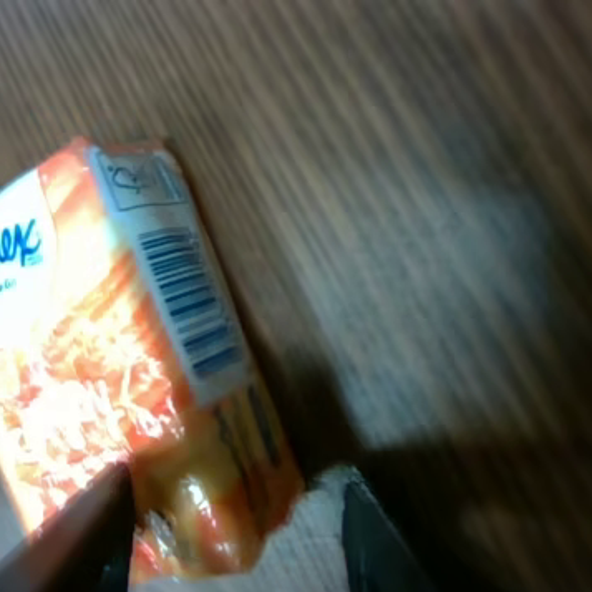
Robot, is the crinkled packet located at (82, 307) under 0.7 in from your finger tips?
nope
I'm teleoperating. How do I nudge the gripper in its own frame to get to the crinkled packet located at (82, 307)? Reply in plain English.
The hand-frame displacement from the fingertips to the crinkled packet located at (82, 307) is 1.0 in to the left, 1.2 in up and 0.4 in forward.
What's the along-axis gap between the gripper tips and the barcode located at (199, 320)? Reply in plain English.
The forward distance from the fingertips along the approach axis to the barcode located at (199, 320) is 0.4 in.
